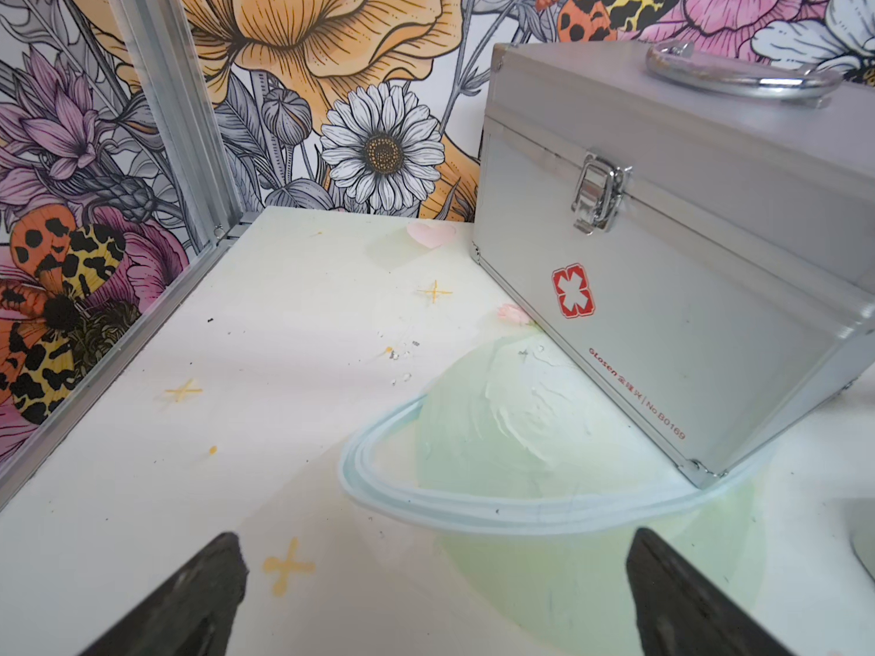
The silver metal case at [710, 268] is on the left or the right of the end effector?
Right.
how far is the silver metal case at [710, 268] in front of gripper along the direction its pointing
107 mm.
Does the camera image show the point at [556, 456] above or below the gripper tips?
Above.
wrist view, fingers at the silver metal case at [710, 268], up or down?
Up.
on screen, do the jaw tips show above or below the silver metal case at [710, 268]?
Below.
